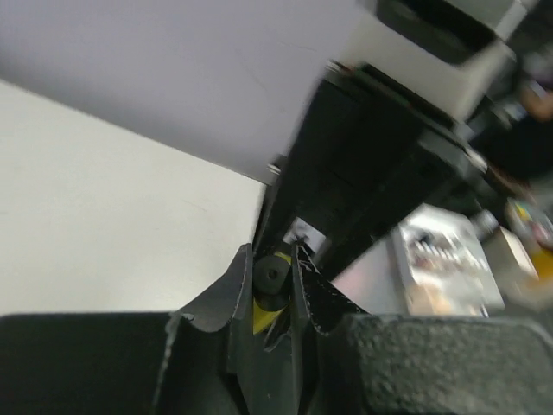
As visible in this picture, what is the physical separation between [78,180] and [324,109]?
620 millimetres

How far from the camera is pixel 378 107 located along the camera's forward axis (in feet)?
0.452

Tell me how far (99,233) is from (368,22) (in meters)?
0.573

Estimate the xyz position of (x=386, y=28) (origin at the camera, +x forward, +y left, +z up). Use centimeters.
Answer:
(13.4, -4.3, 7.4)

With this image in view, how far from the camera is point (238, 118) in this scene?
756 millimetres

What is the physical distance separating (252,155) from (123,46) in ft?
1.141

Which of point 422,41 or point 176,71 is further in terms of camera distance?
point 176,71

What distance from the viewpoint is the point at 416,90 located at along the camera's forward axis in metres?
0.143

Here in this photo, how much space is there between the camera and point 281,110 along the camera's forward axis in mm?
727

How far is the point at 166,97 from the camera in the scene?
73.9 centimetres

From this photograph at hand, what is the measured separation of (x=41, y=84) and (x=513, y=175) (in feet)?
6.337

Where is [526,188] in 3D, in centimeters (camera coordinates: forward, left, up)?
(169.6, -125.4, 12.2)

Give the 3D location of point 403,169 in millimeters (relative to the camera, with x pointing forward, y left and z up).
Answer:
(142, -52, 18)

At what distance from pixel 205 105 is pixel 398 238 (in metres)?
0.552

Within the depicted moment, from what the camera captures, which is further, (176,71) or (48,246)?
(176,71)

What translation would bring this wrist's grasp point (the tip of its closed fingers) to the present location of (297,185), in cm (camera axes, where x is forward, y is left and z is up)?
(1.0, -1.1, 3.0)

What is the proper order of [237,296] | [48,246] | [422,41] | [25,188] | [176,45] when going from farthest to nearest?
[176,45] → [25,188] → [48,246] → [422,41] → [237,296]

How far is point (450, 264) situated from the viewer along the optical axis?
80.7 centimetres

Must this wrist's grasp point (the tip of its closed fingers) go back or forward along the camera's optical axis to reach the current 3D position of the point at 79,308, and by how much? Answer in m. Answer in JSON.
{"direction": "forward", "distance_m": 0.350}

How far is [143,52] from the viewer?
0.672 meters

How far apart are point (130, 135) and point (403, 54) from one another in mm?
713

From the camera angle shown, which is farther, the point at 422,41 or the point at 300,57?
the point at 300,57

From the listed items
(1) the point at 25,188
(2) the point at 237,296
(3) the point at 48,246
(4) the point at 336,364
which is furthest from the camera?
(1) the point at 25,188

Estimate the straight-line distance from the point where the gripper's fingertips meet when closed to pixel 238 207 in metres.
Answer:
0.593

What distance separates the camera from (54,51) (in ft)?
2.274

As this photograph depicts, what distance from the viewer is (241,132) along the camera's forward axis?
2.567 ft

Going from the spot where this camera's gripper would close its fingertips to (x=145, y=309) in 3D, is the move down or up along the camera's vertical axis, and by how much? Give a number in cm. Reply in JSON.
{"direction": "down", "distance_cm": 13.6}
